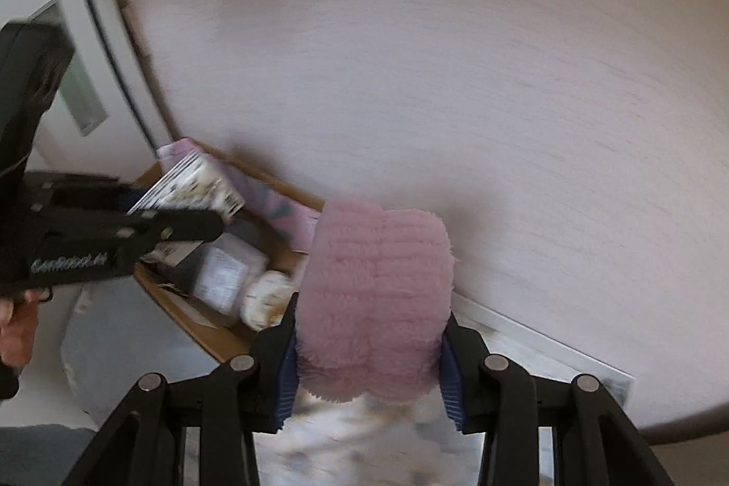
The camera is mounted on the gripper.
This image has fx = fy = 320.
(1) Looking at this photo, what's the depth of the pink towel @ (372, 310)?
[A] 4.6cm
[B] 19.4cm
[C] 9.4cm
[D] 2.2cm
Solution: C
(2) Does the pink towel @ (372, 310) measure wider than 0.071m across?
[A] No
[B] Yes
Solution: A
